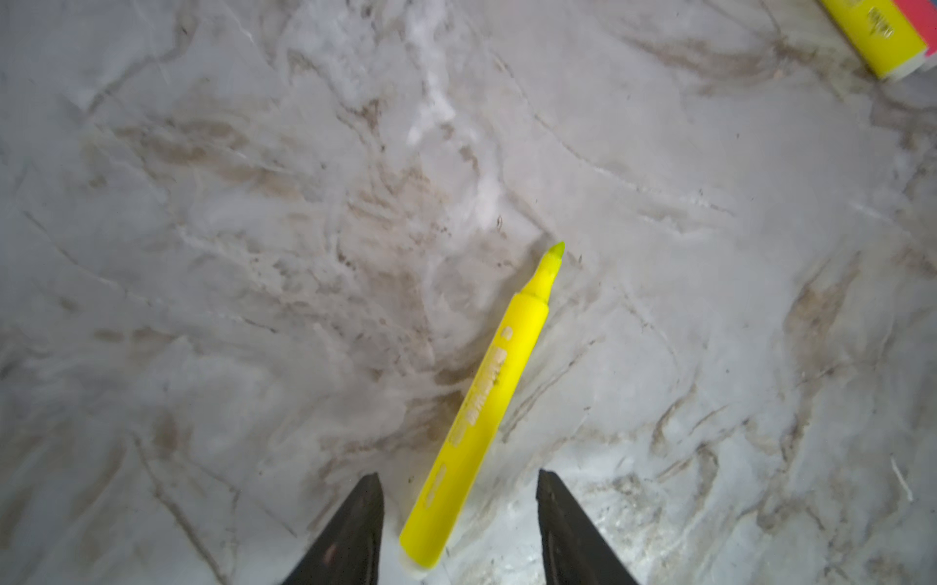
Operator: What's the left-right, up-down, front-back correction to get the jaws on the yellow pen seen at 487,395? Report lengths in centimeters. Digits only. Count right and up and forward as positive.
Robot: +1.0, +1.0, +2.9
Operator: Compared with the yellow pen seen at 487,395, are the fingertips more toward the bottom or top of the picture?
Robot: bottom
